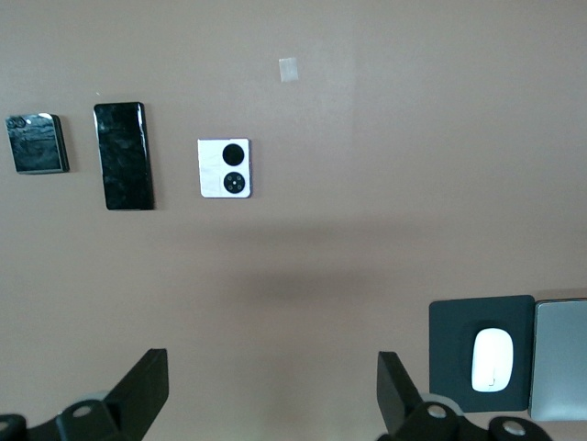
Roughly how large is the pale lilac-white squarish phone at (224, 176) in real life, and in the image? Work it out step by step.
Actual size ≈ 8.3 cm
Opposite edges: (223, 140), (226, 197)
Apparent size = √((226 - 223)² + (197 - 140)²) = 57 px
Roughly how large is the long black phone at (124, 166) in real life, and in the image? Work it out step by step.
Actual size ≈ 15.6 cm
Opposite edges: (117, 103), (130, 210)
Apparent size = √((130 - 117)² + (210 - 103)²) = 108 px
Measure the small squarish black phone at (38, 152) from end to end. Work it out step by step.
Actual size ≈ 8.6 cm
Opposite edges: (31, 114), (42, 173)
Apparent size = √((42 - 31)² + (173 - 114)²) = 60 px
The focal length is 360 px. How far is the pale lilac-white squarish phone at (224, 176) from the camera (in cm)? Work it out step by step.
Depth = focal length · actual size / apparent size = 360 · 8.3 / 57 = 52.4 cm
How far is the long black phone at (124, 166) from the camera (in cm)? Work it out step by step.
Depth = focal length · actual size / apparent size = 360 · 15.6 / 108 = 52.0 cm
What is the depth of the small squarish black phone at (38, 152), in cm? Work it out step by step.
Depth = focal length · actual size / apparent size = 360 · 8.6 / 60 = 51.6 cm
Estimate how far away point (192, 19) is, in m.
0.483
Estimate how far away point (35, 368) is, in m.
0.614
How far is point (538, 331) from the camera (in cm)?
54.7
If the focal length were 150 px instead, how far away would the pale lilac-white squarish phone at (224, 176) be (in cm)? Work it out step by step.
Depth = focal length · actual size / apparent size = 150 · 8.3 / 57 = 21.8 cm
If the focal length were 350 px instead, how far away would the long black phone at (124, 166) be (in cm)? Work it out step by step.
Depth = focal length · actual size / apparent size = 350 · 15.6 / 108 = 50.6 cm
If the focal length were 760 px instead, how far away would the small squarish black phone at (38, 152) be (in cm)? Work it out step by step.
Depth = focal length · actual size / apparent size = 760 · 8.6 / 60 = 108.9 cm
